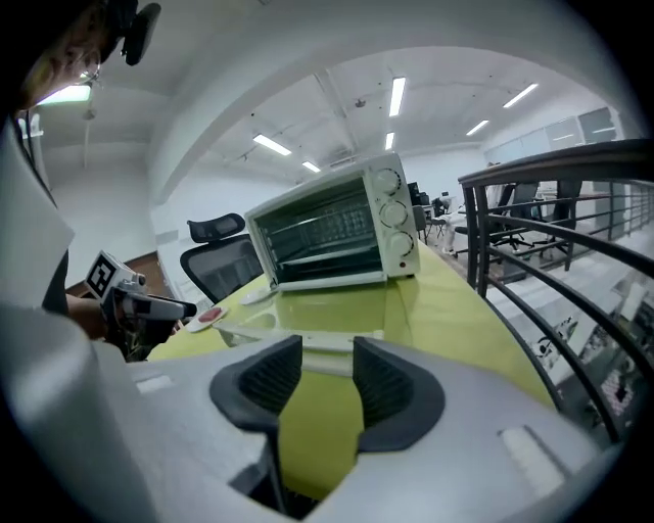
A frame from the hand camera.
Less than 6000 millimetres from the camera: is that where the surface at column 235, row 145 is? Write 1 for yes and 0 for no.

1

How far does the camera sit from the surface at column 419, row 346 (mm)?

167 millimetres

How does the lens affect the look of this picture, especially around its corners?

The view is curved like a fisheye shot, and the corners are dark.

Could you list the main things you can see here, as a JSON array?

["toaster oven", "yellow-green table", "office chairs", "black railing", "ceiling lights", "gripper jaws", "person", "handheld device with a black-and-white marker"]

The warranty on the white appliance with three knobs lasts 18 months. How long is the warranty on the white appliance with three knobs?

18 months

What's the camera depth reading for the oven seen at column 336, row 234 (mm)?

600 millimetres

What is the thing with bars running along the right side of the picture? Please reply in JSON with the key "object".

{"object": "metal railing"}

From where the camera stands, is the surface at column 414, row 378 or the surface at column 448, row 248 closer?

the surface at column 414, row 378

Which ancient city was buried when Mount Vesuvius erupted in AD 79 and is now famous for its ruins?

Pompeii was buried by the eruption of Mount Vesuvius in AD 79.

